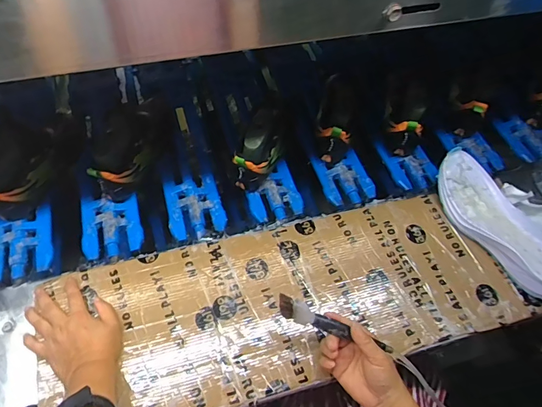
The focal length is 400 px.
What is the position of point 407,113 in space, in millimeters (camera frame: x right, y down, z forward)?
(243, -160, 730)

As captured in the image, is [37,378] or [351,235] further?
[351,235]

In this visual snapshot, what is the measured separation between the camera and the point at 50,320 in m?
0.51

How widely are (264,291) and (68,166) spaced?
448mm

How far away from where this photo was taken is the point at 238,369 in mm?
530

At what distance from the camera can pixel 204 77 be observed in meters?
0.81

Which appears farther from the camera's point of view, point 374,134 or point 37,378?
point 374,134

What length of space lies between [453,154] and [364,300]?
12.26 inches

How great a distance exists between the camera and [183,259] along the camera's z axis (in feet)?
1.95

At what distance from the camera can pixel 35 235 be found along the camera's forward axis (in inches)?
25.02

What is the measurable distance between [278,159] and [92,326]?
1.372 feet

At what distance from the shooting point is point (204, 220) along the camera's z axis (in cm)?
67.3

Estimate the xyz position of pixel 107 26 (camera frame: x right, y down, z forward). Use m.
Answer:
(-0.281, -0.305, 0.682)

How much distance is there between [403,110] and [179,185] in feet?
1.40

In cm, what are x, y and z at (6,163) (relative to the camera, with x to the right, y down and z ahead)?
(-39.9, -6.1, 59.1)

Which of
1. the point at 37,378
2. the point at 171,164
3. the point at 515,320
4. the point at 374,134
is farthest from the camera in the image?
the point at 374,134

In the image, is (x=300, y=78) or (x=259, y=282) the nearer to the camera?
(x=259, y=282)

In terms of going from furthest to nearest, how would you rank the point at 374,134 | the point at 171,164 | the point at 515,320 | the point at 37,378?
the point at 374,134, the point at 171,164, the point at 515,320, the point at 37,378

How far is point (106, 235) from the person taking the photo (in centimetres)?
63.6

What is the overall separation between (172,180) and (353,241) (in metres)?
0.33

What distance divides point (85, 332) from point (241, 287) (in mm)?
214

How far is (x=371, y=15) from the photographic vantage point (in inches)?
16.11

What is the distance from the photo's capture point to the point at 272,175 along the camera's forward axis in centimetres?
74.5
